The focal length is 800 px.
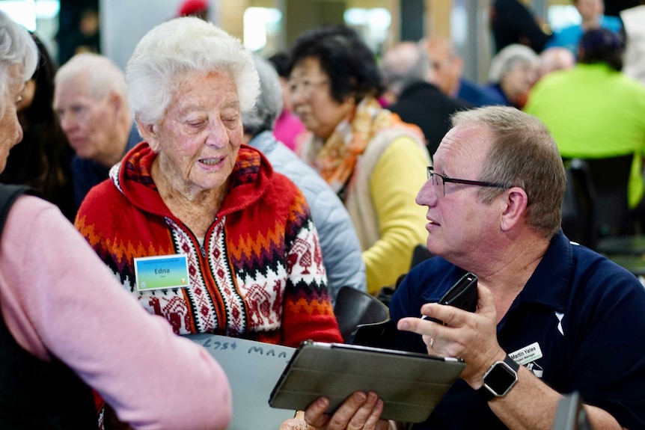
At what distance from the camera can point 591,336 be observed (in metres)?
1.90

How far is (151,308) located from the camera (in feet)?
7.59

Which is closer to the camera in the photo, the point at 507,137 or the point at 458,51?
the point at 507,137

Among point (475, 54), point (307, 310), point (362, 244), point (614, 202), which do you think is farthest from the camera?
point (475, 54)

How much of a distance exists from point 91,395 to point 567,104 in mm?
5328

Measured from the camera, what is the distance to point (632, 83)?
6.02 meters

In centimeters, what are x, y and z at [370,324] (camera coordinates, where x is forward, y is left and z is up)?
(220, -13, -30)

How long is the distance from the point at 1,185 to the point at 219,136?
1.01m

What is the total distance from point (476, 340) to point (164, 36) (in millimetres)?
1286

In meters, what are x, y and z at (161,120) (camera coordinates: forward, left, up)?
(2.41, 0.48, 0.28)

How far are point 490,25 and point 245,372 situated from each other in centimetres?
1020

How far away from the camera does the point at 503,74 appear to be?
29.7 ft

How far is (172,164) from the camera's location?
243 cm

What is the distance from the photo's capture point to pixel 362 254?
3518mm

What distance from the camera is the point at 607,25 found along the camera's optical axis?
322 inches

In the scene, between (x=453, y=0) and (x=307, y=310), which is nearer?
(x=307, y=310)

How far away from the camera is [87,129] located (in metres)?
4.03

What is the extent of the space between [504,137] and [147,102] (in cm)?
104

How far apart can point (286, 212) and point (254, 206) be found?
101 millimetres

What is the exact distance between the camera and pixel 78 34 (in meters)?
6.99

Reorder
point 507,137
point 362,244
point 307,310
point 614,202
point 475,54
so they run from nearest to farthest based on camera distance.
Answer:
point 507,137 → point 307,310 → point 362,244 → point 614,202 → point 475,54

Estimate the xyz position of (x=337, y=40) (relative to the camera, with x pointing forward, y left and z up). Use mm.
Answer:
(4250, -81, 921)
